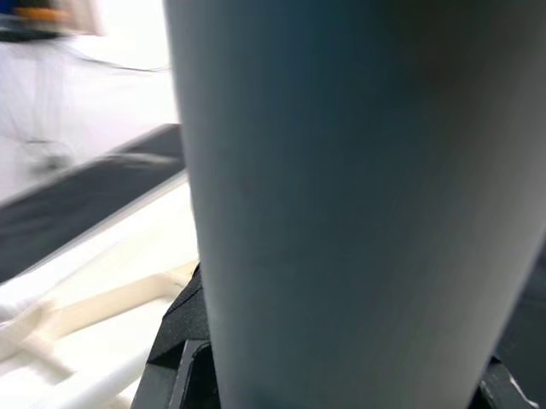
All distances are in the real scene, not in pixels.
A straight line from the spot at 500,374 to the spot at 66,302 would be 32.9 cm long.
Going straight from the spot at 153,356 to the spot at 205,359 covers 1.0 cm.
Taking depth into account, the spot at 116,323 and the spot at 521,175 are 32.5 cm apart.
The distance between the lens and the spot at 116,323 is 29.9 cm.
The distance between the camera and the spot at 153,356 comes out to 6.5 cm.
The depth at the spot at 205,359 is 6.6 cm.
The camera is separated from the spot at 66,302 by 29.9 cm.
